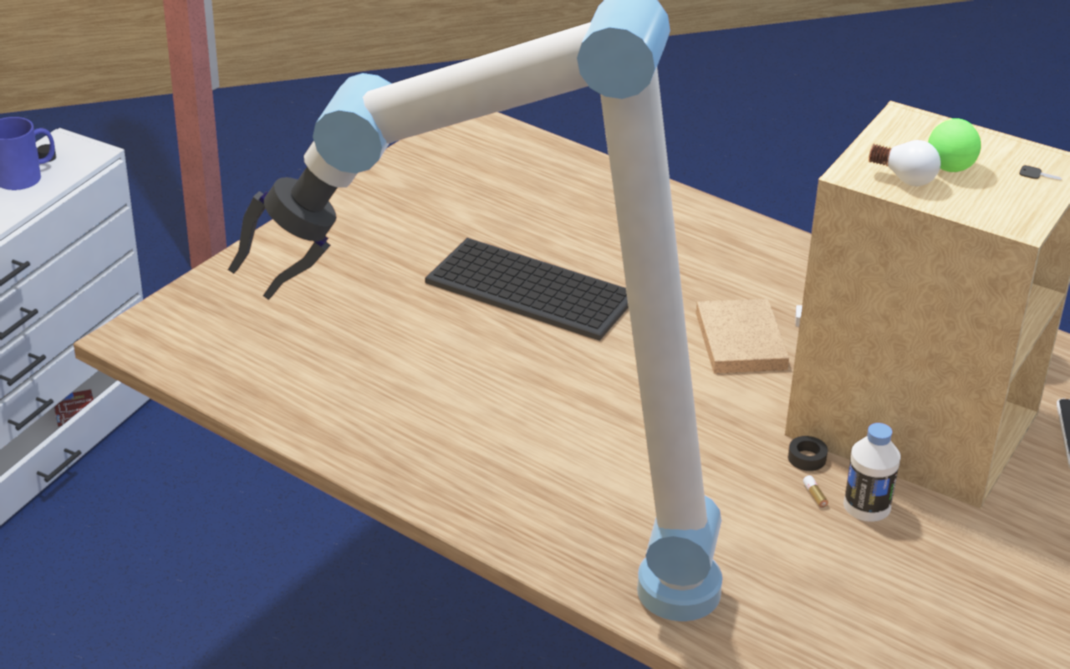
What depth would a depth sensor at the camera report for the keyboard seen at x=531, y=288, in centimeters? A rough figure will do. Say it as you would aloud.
Two hundred seventy-nine centimetres.
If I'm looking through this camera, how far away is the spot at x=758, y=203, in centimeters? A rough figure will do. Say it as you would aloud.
Four hundred sixty-nine centimetres.
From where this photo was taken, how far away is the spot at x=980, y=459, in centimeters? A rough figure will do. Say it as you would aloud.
Two hundred thirty-nine centimetres.
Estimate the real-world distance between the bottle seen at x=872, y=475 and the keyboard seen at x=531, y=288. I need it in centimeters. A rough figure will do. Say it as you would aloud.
Sixty-six centimetres.
